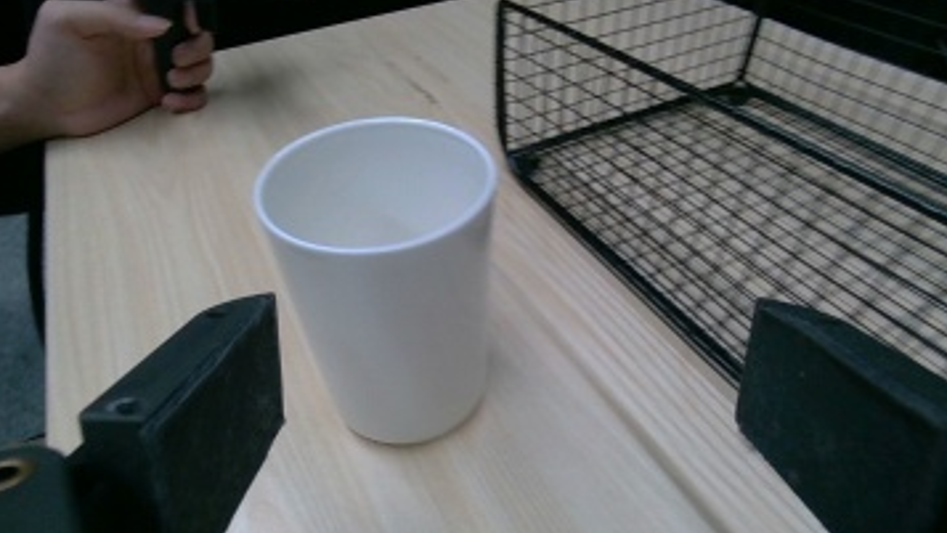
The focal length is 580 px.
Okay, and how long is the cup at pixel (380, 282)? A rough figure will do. 0.11 m.
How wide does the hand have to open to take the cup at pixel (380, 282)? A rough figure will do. 0.06 m.
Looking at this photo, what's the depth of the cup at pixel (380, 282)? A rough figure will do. 0.16 m.
